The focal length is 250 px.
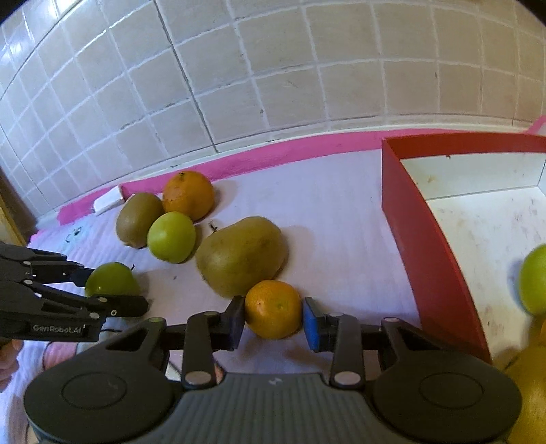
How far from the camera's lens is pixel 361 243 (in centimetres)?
19.5

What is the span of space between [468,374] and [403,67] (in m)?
0.308

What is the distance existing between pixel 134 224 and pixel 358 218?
0.734 feet

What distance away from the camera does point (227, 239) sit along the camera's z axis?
0.176 m

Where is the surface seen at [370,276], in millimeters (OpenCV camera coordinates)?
(70, 25, 174)

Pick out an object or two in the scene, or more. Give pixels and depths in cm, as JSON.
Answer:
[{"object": "red box", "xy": [430, 246], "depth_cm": 11.4}, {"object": "kiwi", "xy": [138, 221], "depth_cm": 24.7}, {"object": "small orange fruit", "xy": [273, 309], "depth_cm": 13.3}]

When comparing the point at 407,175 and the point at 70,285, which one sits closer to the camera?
the point at 407,175

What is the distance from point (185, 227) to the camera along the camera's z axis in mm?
227

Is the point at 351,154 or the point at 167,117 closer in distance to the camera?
the point at 351,154

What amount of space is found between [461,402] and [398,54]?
0.316m

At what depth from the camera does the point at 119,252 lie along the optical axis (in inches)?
10.78

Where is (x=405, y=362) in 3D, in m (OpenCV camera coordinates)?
(0.037, 0.033, 0.059)

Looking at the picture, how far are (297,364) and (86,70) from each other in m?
0.427

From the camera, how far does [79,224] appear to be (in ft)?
1.110

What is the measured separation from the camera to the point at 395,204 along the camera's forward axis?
0.166 m

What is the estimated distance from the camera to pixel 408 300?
0.153m

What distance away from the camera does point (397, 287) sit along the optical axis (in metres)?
0.162

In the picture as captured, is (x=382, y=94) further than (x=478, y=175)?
Yes
